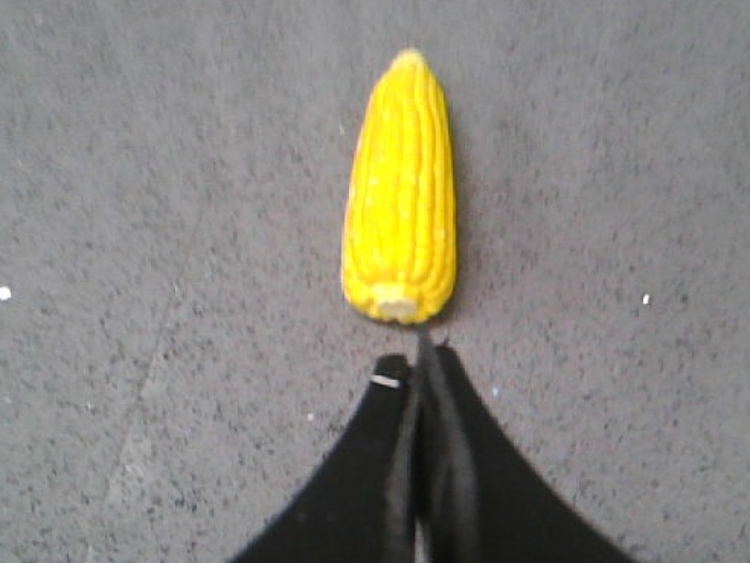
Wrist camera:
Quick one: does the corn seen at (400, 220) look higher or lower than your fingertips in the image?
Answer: higher
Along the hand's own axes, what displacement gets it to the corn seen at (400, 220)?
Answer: left by 0.007 m, then down by 0.050 m, then forward by 0.204 m
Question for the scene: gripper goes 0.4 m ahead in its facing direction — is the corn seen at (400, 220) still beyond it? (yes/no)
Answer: no
